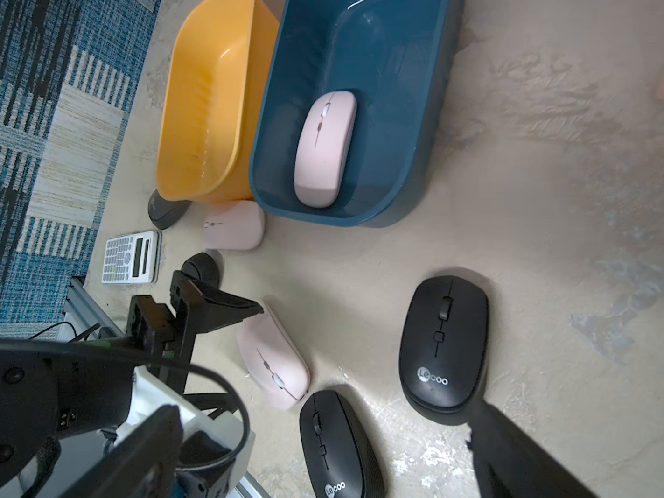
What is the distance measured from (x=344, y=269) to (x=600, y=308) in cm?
18.9

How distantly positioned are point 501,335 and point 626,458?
3.35 inches

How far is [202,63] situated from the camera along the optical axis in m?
0.473

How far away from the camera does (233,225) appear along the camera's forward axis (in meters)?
0.376

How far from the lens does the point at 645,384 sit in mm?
185

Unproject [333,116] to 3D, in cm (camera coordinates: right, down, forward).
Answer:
(0.2, -11.9, 30.6)

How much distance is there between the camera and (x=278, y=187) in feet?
1.048

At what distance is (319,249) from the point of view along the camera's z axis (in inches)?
12.86

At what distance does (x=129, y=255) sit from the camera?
0.520m

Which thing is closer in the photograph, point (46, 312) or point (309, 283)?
point (309, 283)

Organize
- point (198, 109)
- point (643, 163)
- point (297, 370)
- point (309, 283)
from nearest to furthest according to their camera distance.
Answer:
point (643, 163)
point (297, 370)
point (309, 283)
point (198, 109)

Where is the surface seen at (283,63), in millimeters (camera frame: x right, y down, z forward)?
(-48, -171, 311)

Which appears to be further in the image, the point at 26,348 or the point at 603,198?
the point at 603,198

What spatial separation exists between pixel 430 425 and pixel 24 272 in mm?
802

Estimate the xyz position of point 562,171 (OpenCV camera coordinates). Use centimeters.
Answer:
(15.9, -5.0, 22.2)

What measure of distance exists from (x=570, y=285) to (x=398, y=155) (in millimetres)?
162

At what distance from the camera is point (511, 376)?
220 mm

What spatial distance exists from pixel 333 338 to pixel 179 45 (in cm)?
43.7

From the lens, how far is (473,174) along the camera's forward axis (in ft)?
0.828

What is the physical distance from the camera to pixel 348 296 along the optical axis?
299 mm

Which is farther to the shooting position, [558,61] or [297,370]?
[297,370]

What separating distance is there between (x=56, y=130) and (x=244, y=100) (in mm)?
536

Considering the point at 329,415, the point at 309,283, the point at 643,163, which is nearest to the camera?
the point at 643,163
